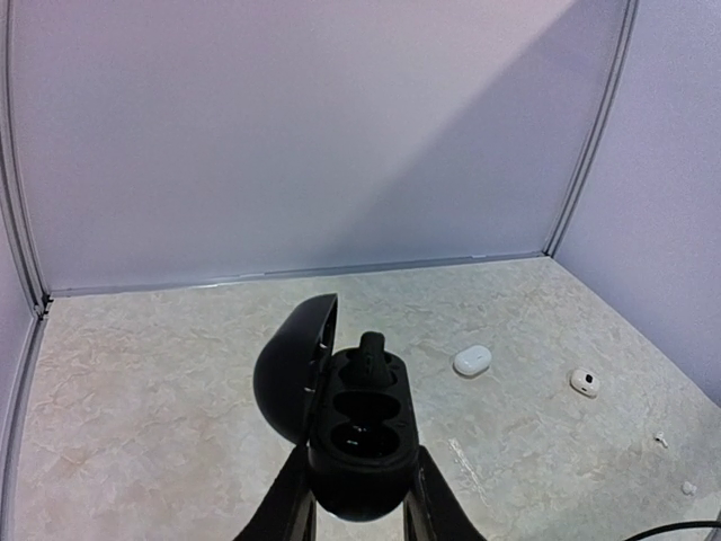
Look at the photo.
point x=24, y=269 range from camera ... 44.1 cm
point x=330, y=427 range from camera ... 7.9 cm
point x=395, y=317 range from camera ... 60.9 cm
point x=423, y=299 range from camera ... 66.6 cm
